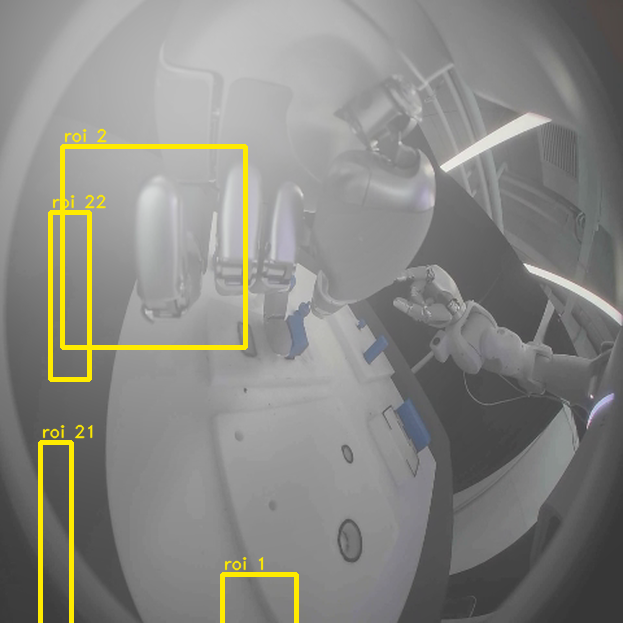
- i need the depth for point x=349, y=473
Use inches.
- In this image, the depth of point x=349, y=473 is roughly 4.1 inches.
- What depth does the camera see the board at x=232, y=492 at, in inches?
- The board at x=232, y=492 lies at roughly 2.2 inches from the camera.
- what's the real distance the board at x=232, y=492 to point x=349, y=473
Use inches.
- The actual distance between the board at x=232, y=492 and point x=349, y=473 is close to 3.3 inches.
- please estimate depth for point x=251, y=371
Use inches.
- The distance from the camera to point x=251, y=371 is 4.1 inches.
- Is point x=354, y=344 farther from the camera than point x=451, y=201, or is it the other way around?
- Between point x=354, y=344 and point x=451, y=201, the more distant from the lens is point x=451, y=201.
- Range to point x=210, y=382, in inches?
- The depth of point x=210, y=382 is 3.4 inches.
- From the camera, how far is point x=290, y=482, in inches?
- Relative to the camera, point x=290, y=482 sits at a depth of 2.9 inches.
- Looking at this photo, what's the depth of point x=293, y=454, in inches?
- Relative to the camera, point x=293, y=454 sits at a depth of 3.4 inches.
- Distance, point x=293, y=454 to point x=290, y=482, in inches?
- From point x=293, y=454 to point x=290, y=482 it is 0.5 inches.
